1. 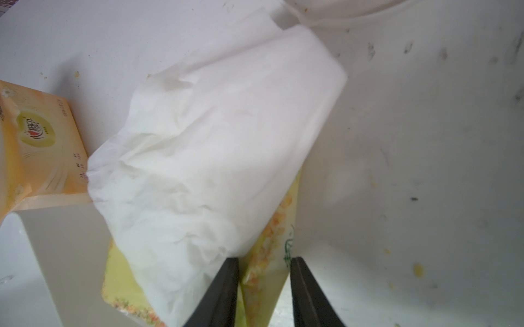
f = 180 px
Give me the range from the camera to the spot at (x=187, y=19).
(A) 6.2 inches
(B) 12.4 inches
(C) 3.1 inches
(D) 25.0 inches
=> A
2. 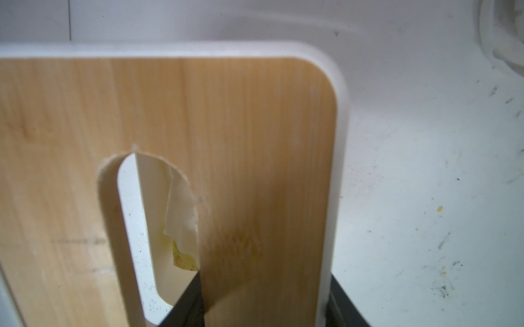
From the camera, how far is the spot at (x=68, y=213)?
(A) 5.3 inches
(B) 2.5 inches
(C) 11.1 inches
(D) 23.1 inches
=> B
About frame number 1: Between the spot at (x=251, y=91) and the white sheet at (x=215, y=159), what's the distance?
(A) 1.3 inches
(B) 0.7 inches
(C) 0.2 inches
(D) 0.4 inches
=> A
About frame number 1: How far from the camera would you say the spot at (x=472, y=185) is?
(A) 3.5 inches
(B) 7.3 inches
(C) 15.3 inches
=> A
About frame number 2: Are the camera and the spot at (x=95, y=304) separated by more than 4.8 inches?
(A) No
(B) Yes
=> A
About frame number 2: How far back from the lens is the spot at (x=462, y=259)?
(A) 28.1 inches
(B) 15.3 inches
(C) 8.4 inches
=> C
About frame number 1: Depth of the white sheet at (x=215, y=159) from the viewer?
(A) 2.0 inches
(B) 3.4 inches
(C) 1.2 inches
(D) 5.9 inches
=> B
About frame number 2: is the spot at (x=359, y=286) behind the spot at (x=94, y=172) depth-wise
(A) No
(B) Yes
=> B
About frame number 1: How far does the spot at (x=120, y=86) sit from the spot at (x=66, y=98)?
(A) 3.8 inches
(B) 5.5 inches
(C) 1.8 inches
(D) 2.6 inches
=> A
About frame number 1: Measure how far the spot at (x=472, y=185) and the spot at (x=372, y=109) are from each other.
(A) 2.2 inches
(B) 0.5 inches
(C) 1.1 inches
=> A
